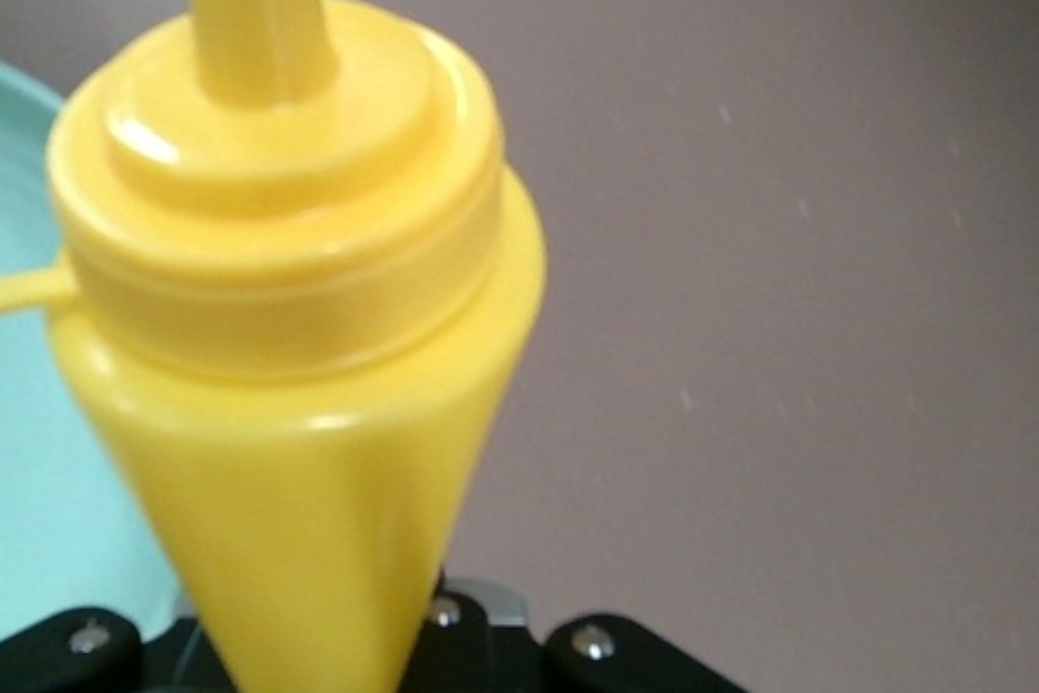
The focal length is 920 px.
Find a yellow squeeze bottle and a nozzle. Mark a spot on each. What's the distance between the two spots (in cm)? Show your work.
Yellow squeeze bottle: at (305, 251), depth ~ 7.8 cm
Nozzle: at (257, 15), depth ~ 8.2 cm
Gap across the image ~ 2.2 cm
Depth gap = 8.2 - 7.8 = 0.4 cm
Straight-line distance = sqrt(gap across the image**2 + depth gap**2) = sqrt(2.2**2 + 0.4**2) = 2.2 cm
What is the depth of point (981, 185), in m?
0.29
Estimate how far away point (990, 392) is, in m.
0.27
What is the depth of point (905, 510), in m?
0.25
